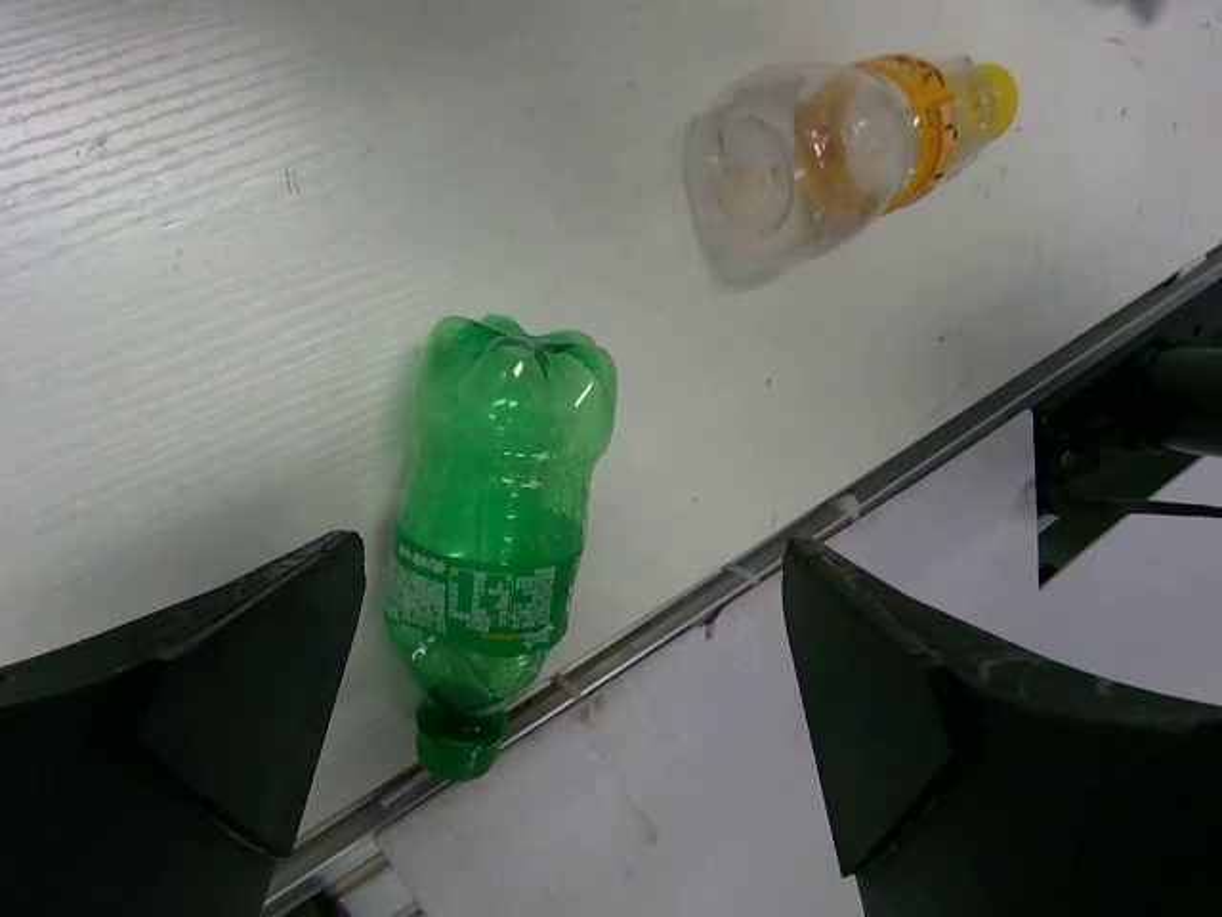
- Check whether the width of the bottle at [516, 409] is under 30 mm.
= No
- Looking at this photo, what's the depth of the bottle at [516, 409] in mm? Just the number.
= 211
